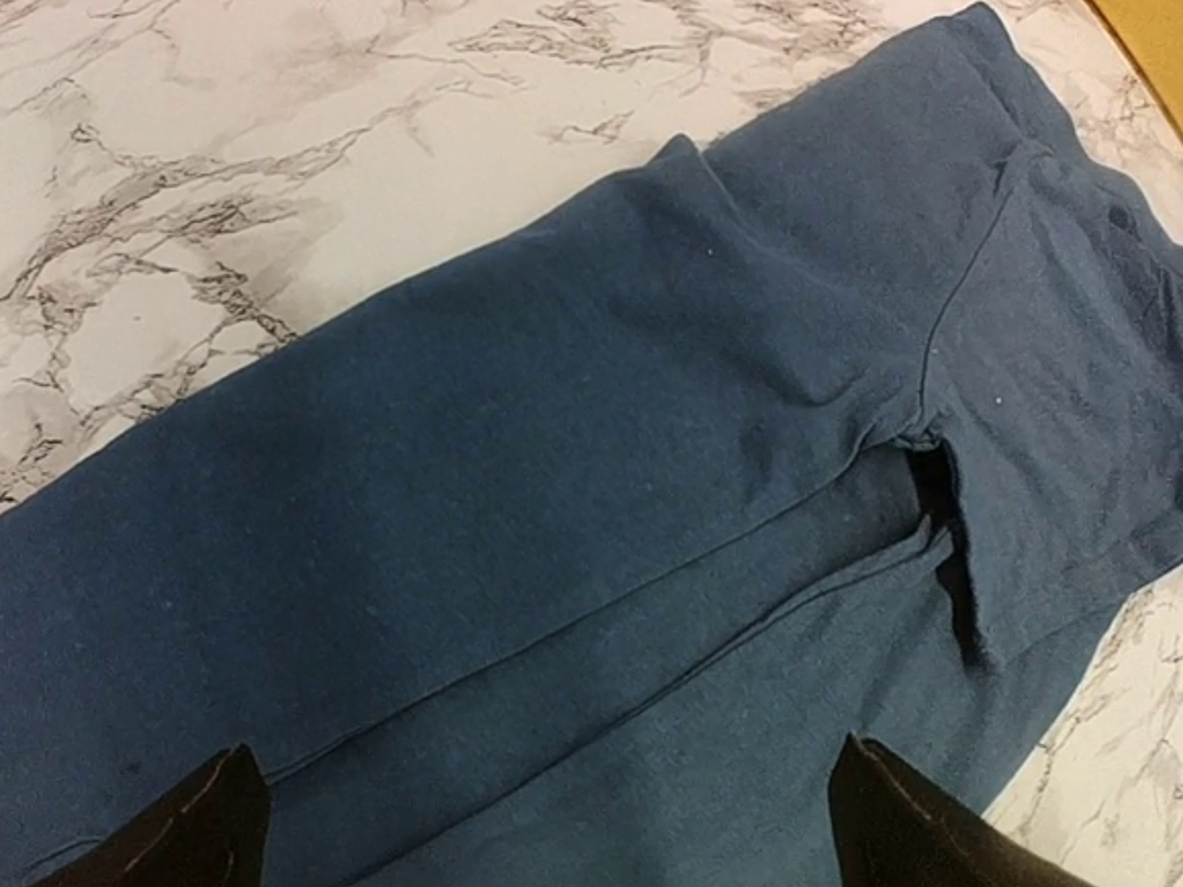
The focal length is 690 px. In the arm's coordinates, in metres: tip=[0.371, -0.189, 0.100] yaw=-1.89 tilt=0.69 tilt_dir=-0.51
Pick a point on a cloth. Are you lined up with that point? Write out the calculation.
Cloth: at (591, 546)
Where the gripper would land if lowered vertically: (501, 712)
Gap right in the image ≈ 0.025 m
Gap up in the image ≈ 0.046 m
Image right, in the arm's axes = (cos(yaw), sin(yaw)) = (cos(-1.89), sin(-1.89)) = (-0.314, -0.949)
Image up, in the arm's axes = (-sin(yaw), cos(yaw)) = (0.949, -0.314)
Move = gap right × image right + gap up × image up = 0.025 × (-0.314, -0.949) + 0.046 × (0.949, -0.314) = (0.036, -0.038) m
Goal = tip + move = (0.371, -0.189) + (0.036, -0.038) = (0.407, -0.227) m
Length of the move = √(0.036² + (-0.038)²) = 0.052 m
Lined up (within 0.02 m)? 0.052 ≥ 0.02, so no
